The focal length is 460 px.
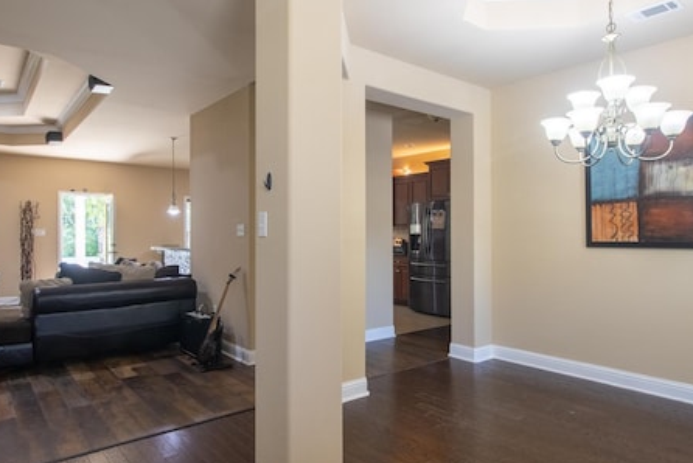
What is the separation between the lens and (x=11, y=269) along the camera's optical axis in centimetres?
838

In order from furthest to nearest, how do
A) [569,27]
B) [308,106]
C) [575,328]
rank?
[575,328] > [569,27] > [308,106]

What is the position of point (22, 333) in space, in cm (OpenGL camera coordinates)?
(-291, -92, -414)

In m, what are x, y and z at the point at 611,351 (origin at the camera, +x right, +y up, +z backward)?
(2.21, -1.01, -3.76)

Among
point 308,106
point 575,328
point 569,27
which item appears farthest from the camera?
point 575,328

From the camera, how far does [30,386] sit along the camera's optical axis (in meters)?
3.80

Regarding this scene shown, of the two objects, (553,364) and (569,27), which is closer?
(569,27)

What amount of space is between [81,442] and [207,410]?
0.78 meters

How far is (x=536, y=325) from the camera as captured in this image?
169 inches

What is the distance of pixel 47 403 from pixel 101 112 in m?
3.56

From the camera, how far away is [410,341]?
5410 millimetres

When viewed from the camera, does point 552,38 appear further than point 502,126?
No

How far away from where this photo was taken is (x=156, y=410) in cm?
325

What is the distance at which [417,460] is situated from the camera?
2.50 m

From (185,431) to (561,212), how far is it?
354 centimetres

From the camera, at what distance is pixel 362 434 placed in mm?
2852

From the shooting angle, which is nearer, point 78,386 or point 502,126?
point 78,386

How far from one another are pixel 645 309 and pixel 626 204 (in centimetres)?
86

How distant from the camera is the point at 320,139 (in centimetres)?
204

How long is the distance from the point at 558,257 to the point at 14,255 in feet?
29.6

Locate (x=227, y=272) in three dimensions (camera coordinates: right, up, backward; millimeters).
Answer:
(-1242, -437, -4799)

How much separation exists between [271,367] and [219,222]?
320cm

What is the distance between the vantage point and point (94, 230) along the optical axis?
30.3 ft
